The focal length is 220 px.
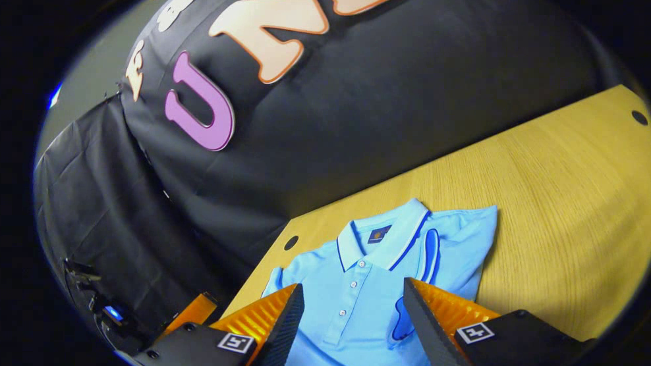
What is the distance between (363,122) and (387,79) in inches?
4.13

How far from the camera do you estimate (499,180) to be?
21.4cm

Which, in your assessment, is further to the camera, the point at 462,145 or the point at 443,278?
the point at 462,145

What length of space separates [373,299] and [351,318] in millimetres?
38

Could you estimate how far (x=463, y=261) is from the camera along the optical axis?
6.04 inches

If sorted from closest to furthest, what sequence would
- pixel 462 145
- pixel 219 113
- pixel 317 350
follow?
pixel 317 350
pixel 462 145
pixel 219 113

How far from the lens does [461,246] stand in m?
0.174

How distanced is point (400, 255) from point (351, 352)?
0.157 metres

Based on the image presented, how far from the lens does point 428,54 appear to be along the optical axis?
0.247m

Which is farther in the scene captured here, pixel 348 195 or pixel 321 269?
pixel 348 195

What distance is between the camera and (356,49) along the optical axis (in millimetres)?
287

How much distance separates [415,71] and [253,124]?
36.0 centimetres

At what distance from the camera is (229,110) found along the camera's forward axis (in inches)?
17.19

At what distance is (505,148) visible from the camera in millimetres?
245

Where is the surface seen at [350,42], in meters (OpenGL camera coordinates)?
(0.033, 0.273, -0.281)

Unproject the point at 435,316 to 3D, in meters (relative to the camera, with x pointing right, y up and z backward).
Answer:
(0.054, -0.077, -0.075)

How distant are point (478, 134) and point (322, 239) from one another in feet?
1.286

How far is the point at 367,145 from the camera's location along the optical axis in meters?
0.409

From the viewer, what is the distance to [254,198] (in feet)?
1.995

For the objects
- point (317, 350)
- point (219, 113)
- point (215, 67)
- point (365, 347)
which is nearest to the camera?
point (365, 347)

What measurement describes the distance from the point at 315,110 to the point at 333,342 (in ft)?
1.408

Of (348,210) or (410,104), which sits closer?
(410,104)

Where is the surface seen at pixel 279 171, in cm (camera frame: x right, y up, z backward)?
(-11.8, 3.4, -52.5)
